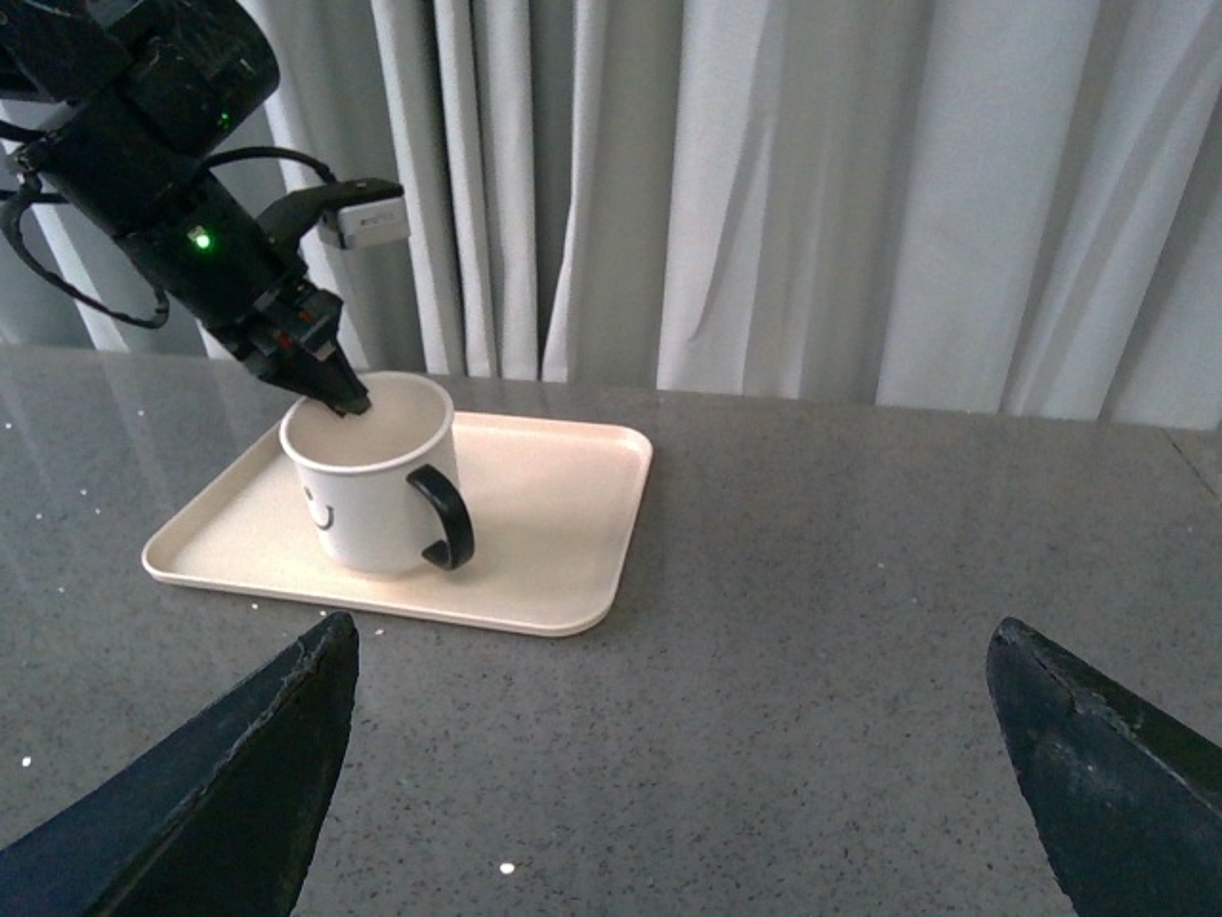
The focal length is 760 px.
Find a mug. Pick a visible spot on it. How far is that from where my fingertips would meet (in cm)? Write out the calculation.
Where the fingertips would meet: pixel (671, 638), depth: about 10.0 cm
Mug: pixel (375, 469), depth: about 40.6 cm
Ahead = object depth - fingertip depth = 40.6 - 10.0 = 30.6 cm
Right of the fingertips: about -13.4 cm
Down from the fingertips: about -2.2 cm
Distance = sqrt(ahead^2 + right^2 + down^2) = sqrt(30.6^2 + (-13.4)^2 + (-2.2)^2) = 33.5 cm
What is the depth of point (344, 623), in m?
0.096
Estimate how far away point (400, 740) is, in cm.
37.5
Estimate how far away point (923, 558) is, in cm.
49.1
